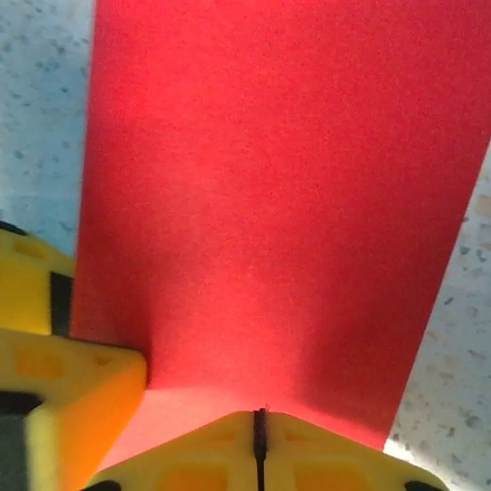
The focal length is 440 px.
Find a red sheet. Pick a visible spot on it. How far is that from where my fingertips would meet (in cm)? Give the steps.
Where the fingertips would meet: pixel (260, 435), depth ≈ 9.3 cm
Red sheet: pixel (286, 150), depth ≈ 8.8 cm
Ahead = object depth - fingertip depth = 8.8 - 9.3 = -0.5 cm
Right of the fingertips ≈ 0.5 cm
Down from the fingertips ≈ -5.9 cm
Distance = √(ahead² + right² + down²) = √((-0.5)² + 0.5² + (-5.9)²) = 5.9 cm
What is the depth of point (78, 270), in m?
0.116
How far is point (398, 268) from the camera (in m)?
0.086
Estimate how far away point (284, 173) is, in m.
0.089
